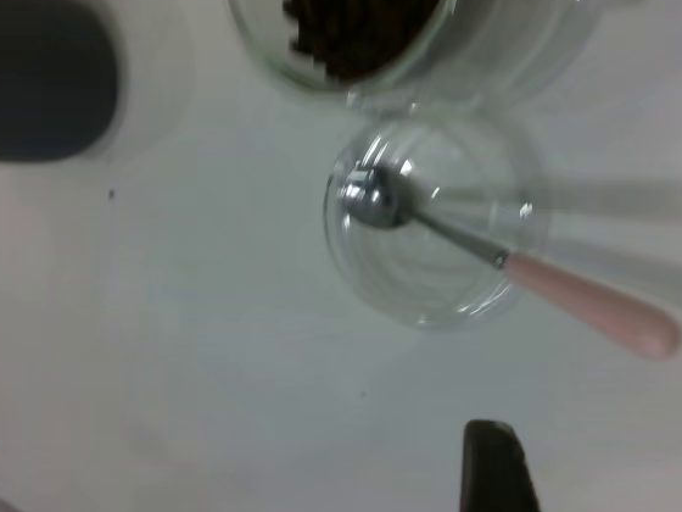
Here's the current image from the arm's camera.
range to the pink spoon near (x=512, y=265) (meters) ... 0.24
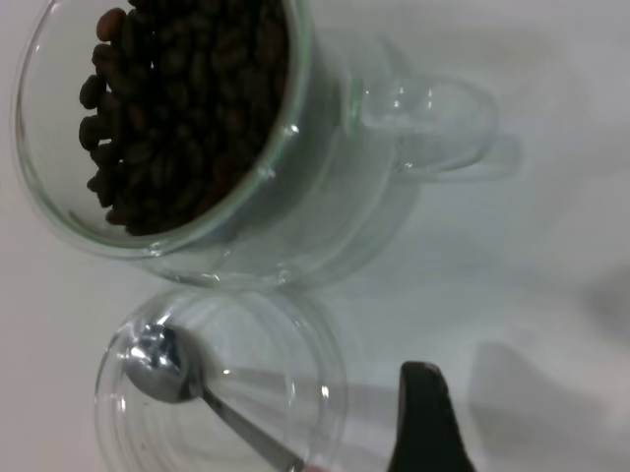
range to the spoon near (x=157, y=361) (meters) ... 0.23
